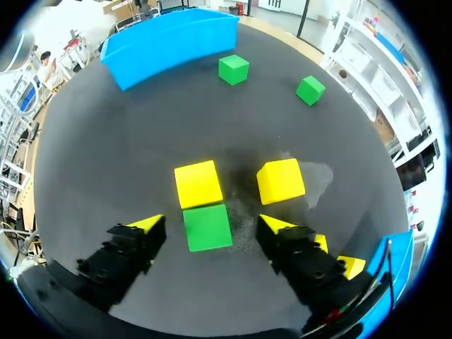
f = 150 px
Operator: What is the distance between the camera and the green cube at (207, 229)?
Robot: Roughly 9.1 cm from the viewpoint.
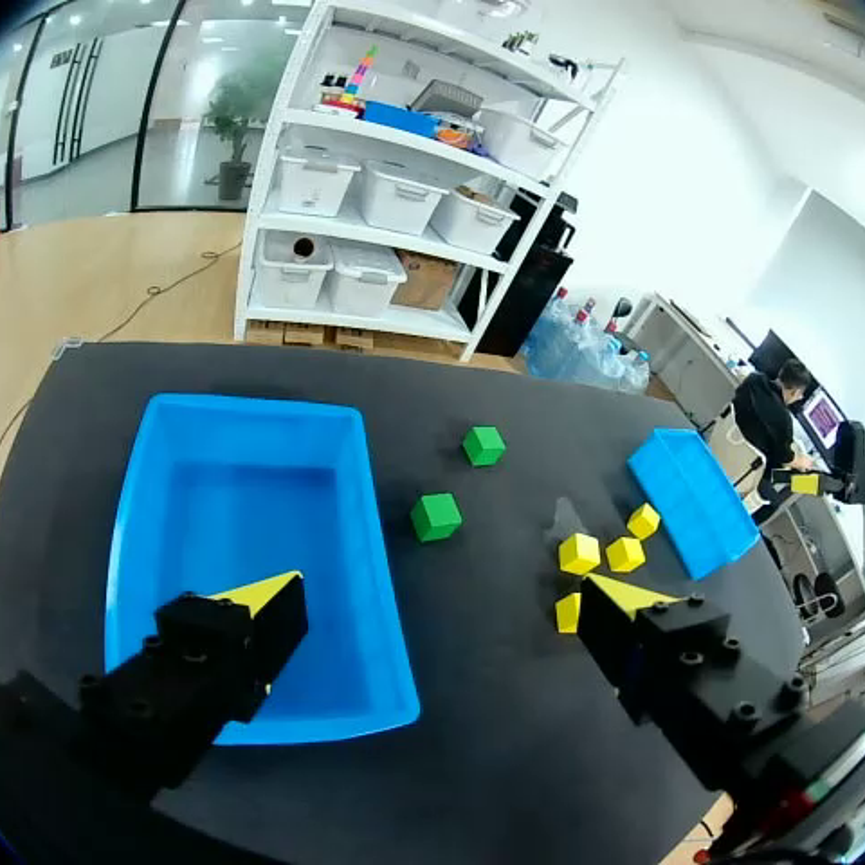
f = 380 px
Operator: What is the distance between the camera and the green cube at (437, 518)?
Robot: Roughly 31.2 cm from the viewpoint.
